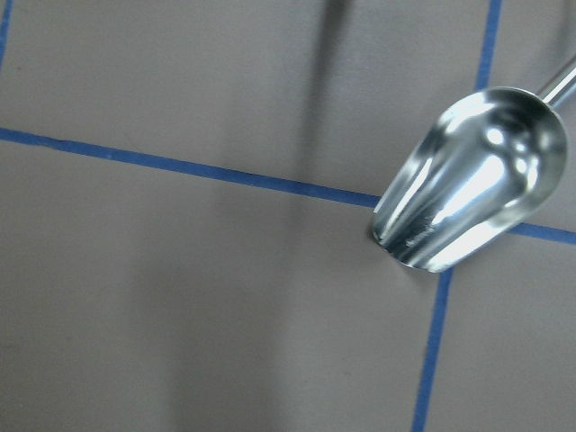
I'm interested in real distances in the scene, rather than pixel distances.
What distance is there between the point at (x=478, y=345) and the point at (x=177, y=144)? Roughly 11.5 inches.
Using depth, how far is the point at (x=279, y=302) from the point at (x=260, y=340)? It's about 1.3 inches.
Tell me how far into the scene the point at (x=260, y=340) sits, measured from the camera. Around 13.2 inches.
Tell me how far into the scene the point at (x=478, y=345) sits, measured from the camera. The camera is 13.0 inches from the point at (x=478, y=345).
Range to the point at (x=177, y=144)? 13.5 inches from the camera.
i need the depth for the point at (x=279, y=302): Roughly 13.2 inches from the viewpoint.
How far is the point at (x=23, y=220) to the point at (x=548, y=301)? ~17.0 inches
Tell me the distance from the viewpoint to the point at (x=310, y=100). Around 13.5 inches.
